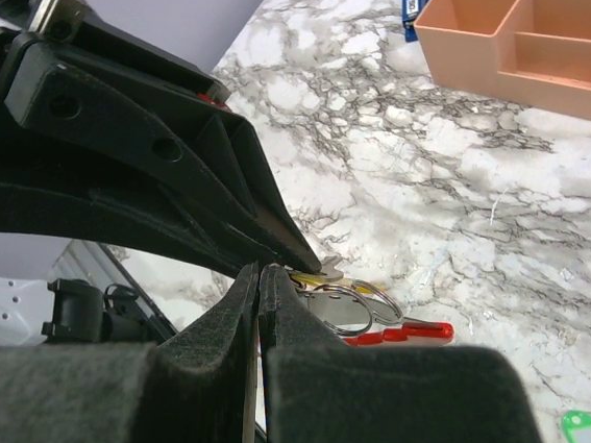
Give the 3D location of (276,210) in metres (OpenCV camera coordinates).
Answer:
(-0.008, -0.005, 0.179)

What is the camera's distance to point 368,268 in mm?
423

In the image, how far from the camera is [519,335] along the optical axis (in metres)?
0.336

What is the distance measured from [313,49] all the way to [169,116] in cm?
50.7

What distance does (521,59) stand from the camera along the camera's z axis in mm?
402

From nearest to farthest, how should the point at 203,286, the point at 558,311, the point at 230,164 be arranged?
the point at 230,164 → the point at 558,311 → the point at 203,286

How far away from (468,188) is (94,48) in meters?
0.361

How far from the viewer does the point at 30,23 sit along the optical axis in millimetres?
112

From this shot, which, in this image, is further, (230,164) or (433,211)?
(433,211)

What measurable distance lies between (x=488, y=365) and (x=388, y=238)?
40.0 centimetres

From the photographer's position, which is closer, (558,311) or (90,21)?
(90,21)

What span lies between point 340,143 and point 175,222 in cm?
38.1

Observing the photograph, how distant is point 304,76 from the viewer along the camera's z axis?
0.590 metres

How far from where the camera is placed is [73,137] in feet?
0.383

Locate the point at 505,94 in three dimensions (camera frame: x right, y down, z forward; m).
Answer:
(0.210, -0.128, 0.416)

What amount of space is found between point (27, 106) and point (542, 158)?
1.341 feet

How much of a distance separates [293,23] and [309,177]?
30.1 centimetres

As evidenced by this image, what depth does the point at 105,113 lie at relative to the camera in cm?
11.7

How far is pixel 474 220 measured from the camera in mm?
390

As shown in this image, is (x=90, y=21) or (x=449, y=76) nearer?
(x=90, y=21)

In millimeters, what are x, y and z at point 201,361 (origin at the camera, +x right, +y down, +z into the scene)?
(-15, 23, 67)

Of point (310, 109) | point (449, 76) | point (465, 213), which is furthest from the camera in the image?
point (310, 109)

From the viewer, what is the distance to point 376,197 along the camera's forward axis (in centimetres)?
45.2
